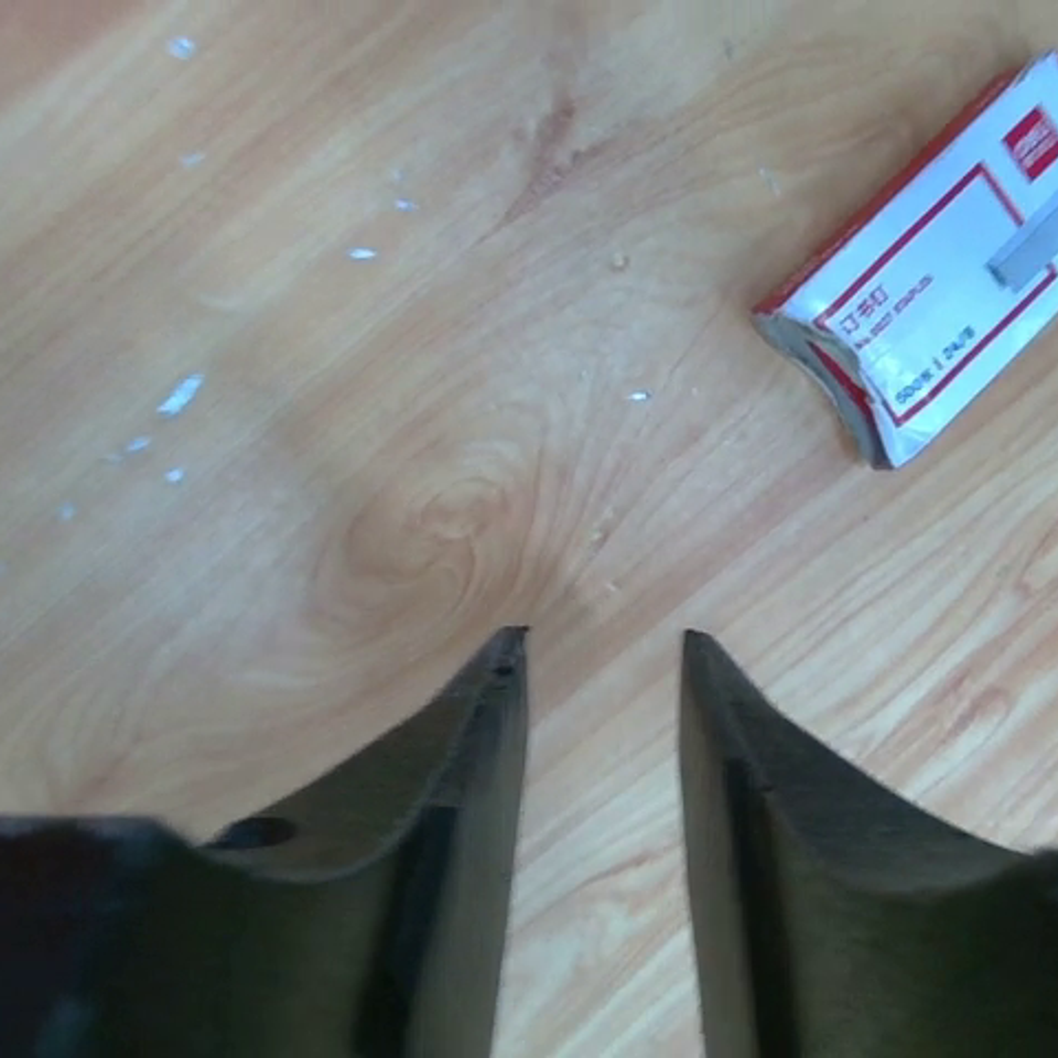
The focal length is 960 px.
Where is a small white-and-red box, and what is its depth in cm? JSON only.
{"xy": [1003, 219], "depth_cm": 17.3}
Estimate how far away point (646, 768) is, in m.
0.191
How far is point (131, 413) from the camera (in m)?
0.156
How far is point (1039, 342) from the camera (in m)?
0.193
